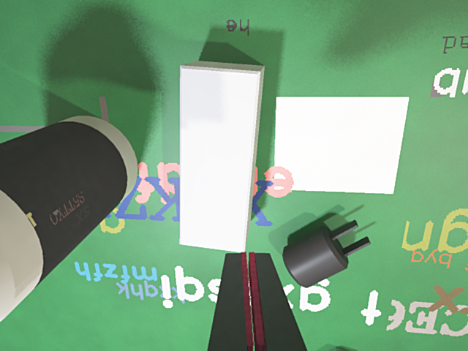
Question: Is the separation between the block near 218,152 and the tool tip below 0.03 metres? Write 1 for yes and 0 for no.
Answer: 0

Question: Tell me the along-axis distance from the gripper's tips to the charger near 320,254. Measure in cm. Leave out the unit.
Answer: 7.0

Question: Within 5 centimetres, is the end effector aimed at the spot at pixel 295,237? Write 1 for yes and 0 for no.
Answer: 0

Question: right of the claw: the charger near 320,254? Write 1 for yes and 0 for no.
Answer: 1

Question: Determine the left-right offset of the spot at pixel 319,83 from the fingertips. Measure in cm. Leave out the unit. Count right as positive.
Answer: 4.2

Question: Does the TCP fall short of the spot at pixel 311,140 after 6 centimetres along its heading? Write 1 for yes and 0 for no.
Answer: 1

